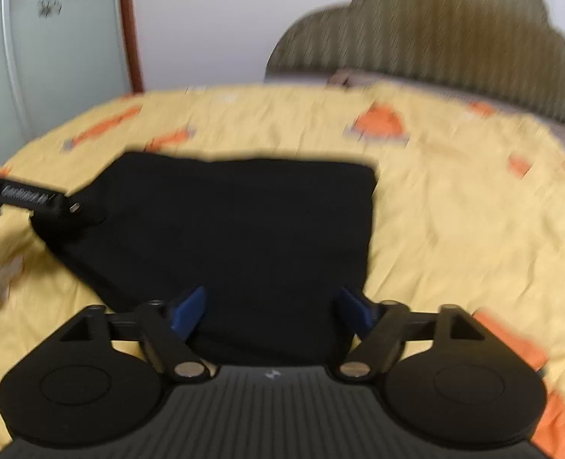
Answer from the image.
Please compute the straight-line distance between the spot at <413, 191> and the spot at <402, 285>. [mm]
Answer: 139 mm.
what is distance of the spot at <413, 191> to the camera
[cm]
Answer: 29.2 cm.
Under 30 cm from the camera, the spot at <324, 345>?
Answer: Yep.
